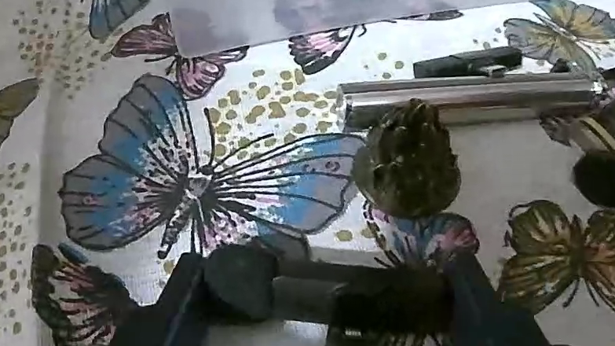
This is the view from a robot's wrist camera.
With respect to the pine cone, is the butterfly-print cloth seen at (70,153) on the right or the left as seen in the photo?
Left

The gripper's maximum opening is 50 millimetres. Is the pine cone too wide to go between the fingers? Write 1 for yes and 0 for no.
0

